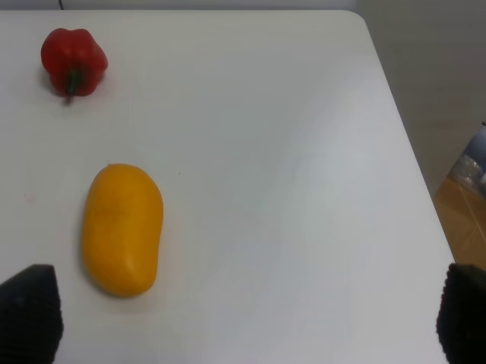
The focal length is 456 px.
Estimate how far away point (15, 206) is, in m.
0.434
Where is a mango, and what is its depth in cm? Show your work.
Pixel: (121, 230)
Edges: (113, 295), (129, 165)
Size in the image = √((129 − 113)² + (295 − 165)²) = 131 px
Real size ≈ 11.4 cm
Depth = focal length × real size ÷ size in the image = 456 × 11.4 ÷ 131 = 39.7 cm
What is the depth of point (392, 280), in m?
0.397
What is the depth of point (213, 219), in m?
0.434
